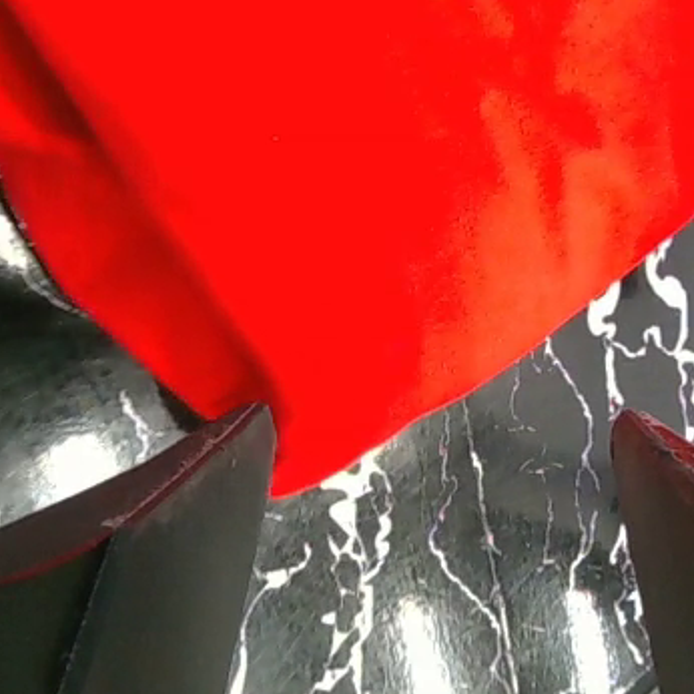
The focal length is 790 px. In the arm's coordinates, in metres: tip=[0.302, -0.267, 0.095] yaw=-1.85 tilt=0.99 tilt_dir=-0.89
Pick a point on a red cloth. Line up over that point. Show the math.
Red cloth: at (331, 117)
Where the gripper would land: (325, 401)
Gap right in the picture ≈ 0.006 m
Gap up in the picture ≈ 0.065 m
Picture right, in the arm's axes = (cos(yaw), sin(yaw)) = (cos(-1.85), sin(-1.85)) = (-0.276, -0.961)
Picture up, in the arm's axes = (-sin(yaw), cos(yaw)) = (0.961, -0.276)
Move = gap right × picture right + gap up × picture up = 0.006 × (-0.276, -0.961) + 0.065 × (0.961, -0.276) = (0.061, -0.024) m
New position = tip + move = (0.302, -0.267) + (0.061, -0.024) = (0.363, -0.291) m
Distance to move = √(0.061² + (-0.024)²) = 0.066 m
Already lined up (within 0.02 m)? 0.066 ≥ 0.02, so no
